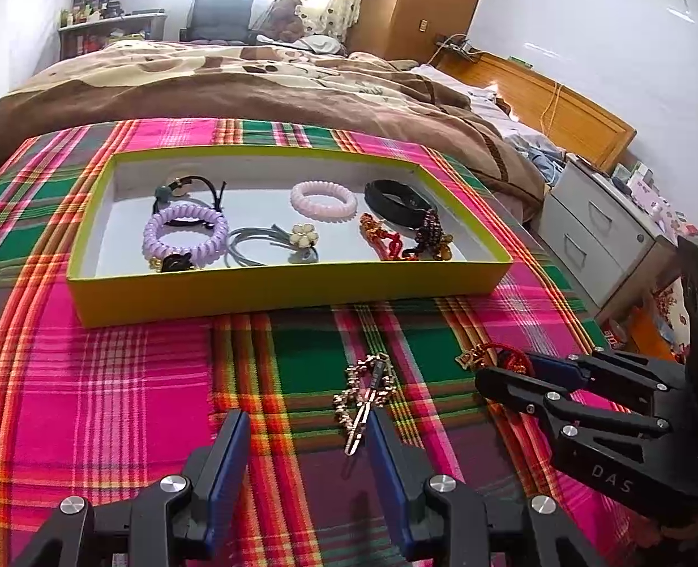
Of the spot at (141, 288) and the beaded gold hair clip near (366, 395), the one sitting further away is the beaded gold hair clip near (366, 395).
The spot at (230, 233) has a depth from the camera of 20.7 centimeters.
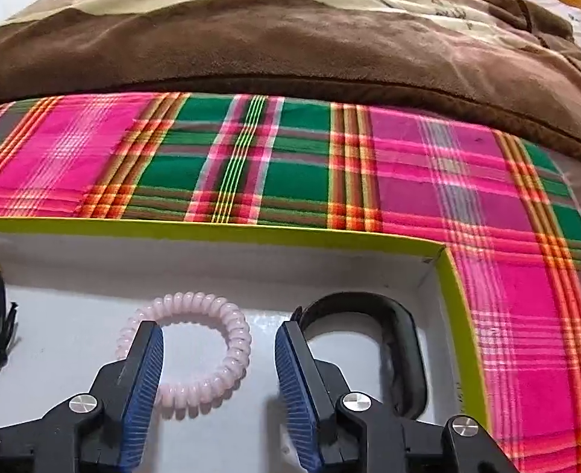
Of the spot at (495, 8) and the brown fleece blanket near (279, 34), the one sitting further away is the spot at (495, 8).
The spot at (476, 355) has a depth from the camera of 11.9 centimeters.
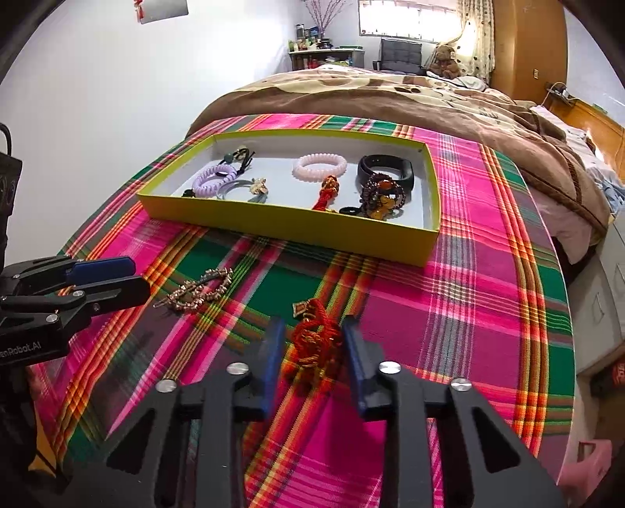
Of the spot at (342, 81) and the plaid cloth near (469, 313), the one sitting further away is the spot at (342, 81).
The spot at (163, 349) has a depth from the camera of 12.7 centimeters.
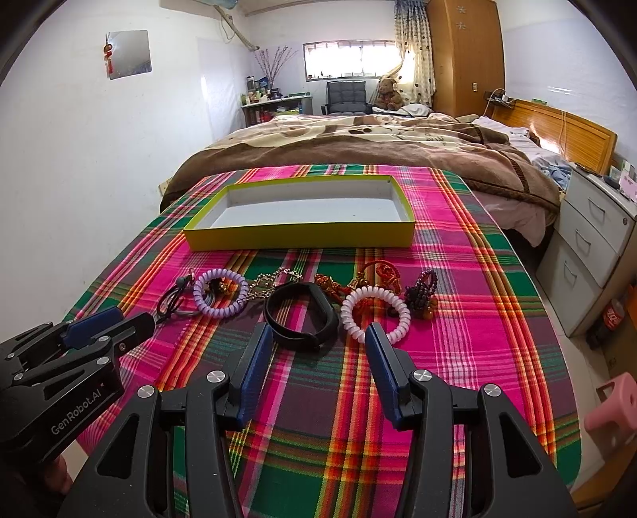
Of the spot at (156, 174) and the spot at (191, 399), the one sitting further away is the spot at (156, 174).
The spot at (332, 141) has a depth from the camera of 90.3 centimeters.
